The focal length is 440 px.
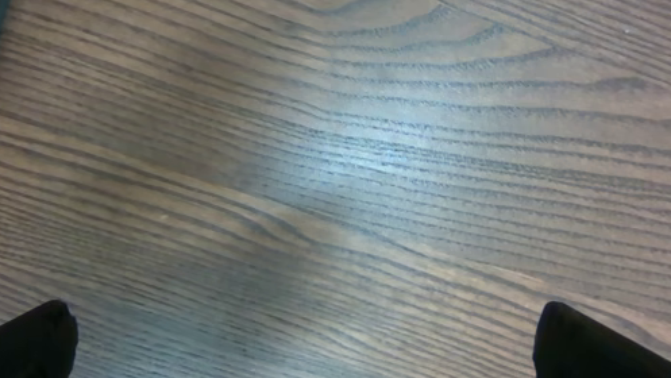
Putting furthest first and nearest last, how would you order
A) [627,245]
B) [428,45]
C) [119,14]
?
[627,245]
[428,45]
[119,14]

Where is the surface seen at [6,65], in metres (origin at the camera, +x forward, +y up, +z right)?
(0.194, 0.059, -0.158)

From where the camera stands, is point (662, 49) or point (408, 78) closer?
point (408, 78)

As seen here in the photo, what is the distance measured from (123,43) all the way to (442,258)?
193mm

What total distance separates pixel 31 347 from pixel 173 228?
0.139m

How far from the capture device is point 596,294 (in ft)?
0.822

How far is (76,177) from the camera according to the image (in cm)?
20.3

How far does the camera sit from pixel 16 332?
73 mm

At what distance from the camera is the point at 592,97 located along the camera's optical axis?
0.792 feet

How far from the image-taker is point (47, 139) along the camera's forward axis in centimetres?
20.0

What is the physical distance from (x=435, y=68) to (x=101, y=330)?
0.701 feet

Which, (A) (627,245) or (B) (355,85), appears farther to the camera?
(A) (627,245)

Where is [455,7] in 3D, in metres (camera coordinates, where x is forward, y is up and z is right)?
(0.226, 0.093, 0.061)

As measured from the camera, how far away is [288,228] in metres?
0.222

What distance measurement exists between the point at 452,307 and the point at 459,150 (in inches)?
3.24

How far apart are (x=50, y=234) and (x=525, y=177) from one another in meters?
0.243

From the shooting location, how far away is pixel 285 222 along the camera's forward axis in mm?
221

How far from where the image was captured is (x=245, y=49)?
211 millimetres

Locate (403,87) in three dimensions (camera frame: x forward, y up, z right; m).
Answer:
(0.225, 0.052, 0.034)

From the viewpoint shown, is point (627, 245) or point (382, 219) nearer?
point (382, 219)

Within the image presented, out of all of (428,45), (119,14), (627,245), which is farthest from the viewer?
(627,245)

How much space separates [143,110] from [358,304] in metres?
0.146

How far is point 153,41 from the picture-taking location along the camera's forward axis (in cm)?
20.4
